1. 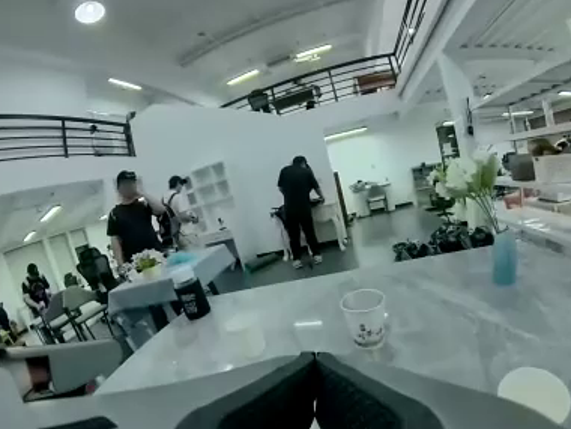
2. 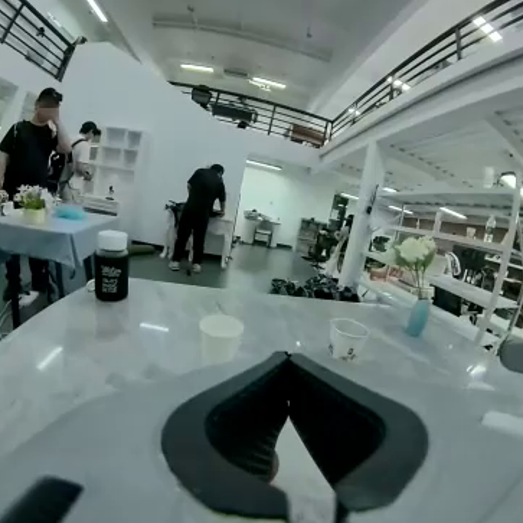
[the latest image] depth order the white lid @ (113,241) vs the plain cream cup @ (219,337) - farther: the white lid
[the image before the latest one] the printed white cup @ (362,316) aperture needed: 0.067 m
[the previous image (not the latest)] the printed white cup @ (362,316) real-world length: 0.096 m
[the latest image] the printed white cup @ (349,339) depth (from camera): 0.371 m
